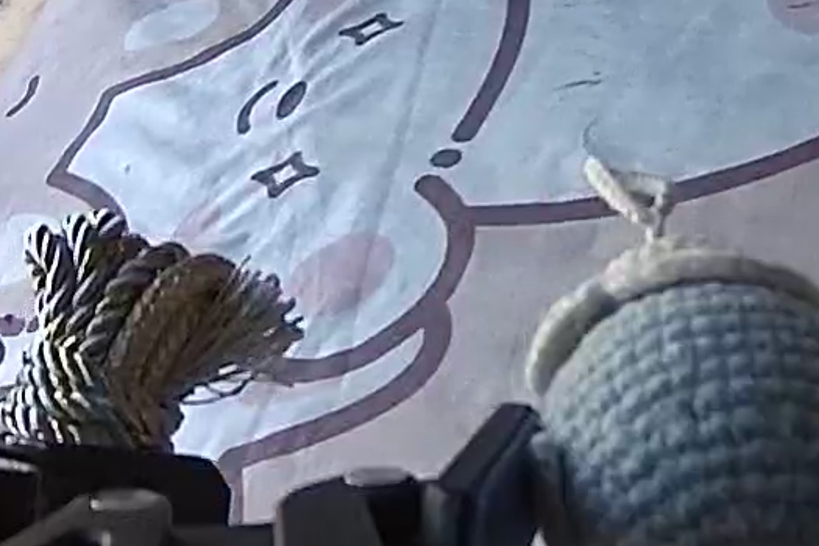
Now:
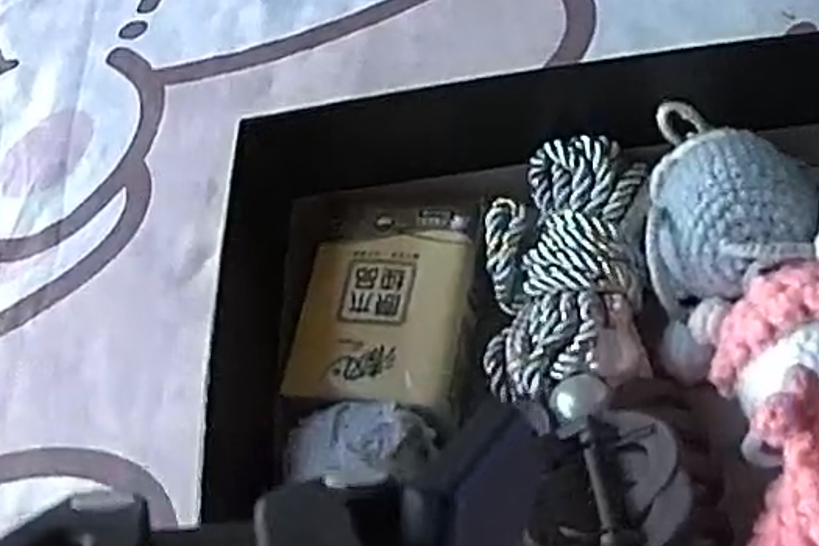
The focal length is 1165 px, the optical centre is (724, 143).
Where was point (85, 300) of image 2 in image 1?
[366, 438]
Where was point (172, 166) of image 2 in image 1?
[476, 314]
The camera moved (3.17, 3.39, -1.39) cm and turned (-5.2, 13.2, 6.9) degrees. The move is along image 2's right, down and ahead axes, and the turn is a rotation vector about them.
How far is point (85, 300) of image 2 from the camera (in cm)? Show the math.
Match in image 1: (366, 438)
Lens distortion: too large to triangulate
Estimated depth ~ 38.2 cm
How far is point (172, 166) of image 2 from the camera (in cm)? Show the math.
Match in image 1: (476, 314)
Lens distortion: too large to triangulate
Estimated depth ~ 41.4 cm
